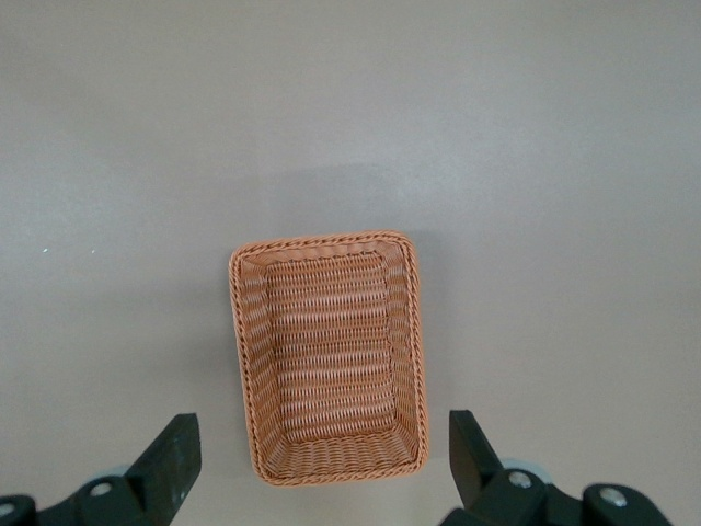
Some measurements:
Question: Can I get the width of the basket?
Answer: 24.4 centimeters

